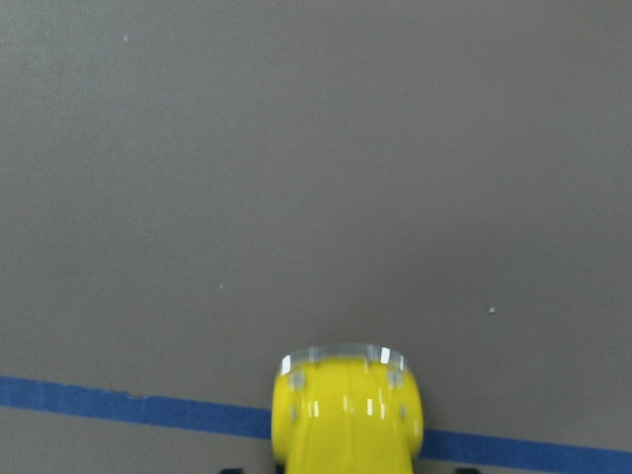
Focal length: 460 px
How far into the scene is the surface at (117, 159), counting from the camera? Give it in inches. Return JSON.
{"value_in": 6.8}
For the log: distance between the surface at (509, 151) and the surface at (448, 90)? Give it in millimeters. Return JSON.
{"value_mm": 34}
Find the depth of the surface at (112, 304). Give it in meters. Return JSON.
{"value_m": 0.166}
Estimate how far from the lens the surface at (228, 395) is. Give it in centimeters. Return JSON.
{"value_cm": 16.5}
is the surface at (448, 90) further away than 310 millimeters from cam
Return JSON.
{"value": false}
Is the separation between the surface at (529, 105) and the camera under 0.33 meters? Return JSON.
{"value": true}
